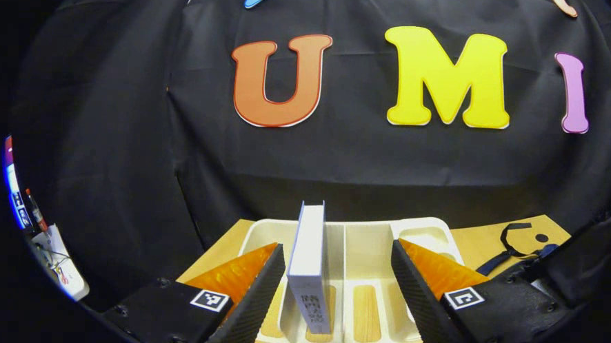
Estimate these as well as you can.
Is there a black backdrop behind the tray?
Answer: Yes, there is
The point @ [373, 246] closer than the surface at [171, 105]?
Answer: Yes.
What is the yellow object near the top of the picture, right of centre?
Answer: It is a yellow letter M on the black cloth.
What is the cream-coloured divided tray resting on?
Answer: A wooden surface
